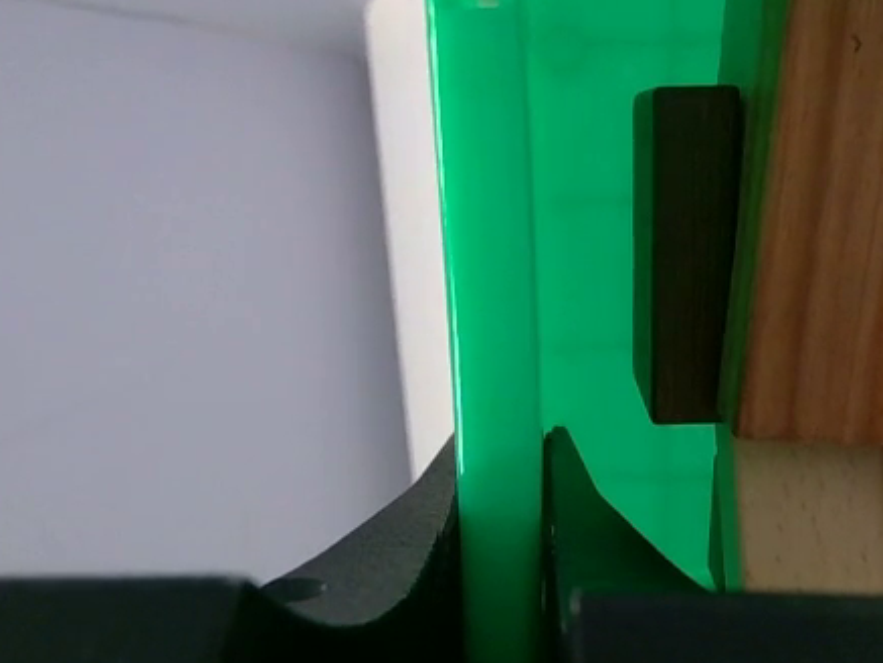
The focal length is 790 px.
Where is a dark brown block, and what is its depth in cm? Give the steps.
Pixel: (683, 126)
Endpoints: (688, 87), (688, 423)
Apparent span = 423 - 87 = 336 px
Physical span: about 5.3 cm
Depth = focal length * physical span / apparent span = 790 * 5.3 / 336 = 12.5 cm
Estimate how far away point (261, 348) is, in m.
0.570
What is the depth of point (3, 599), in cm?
3.4
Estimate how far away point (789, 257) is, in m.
0.114
